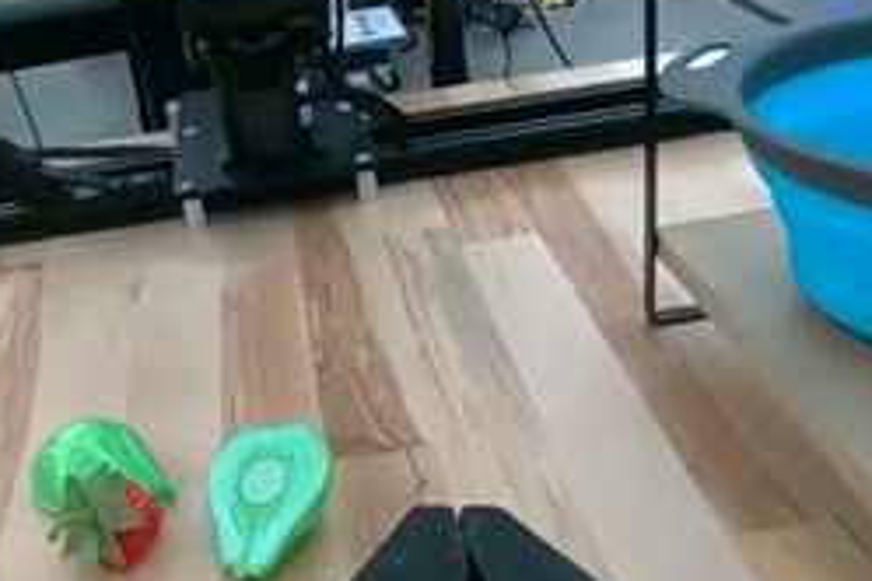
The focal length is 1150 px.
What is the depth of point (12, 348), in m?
0.585
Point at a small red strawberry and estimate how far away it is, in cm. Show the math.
Pixel: (106, 530)
Opposite edges: (66, 506), (155, 538)
Apparent size = √((155 - 66)² + (538 - 506)²) = 95 px
True size ≈ 3.4 cm
Distance from the camera = focal length · true size / apparent size = 1150 · 3.4 / 95 = 41.2 cm
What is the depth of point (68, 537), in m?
0.414
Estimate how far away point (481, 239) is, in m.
0.630
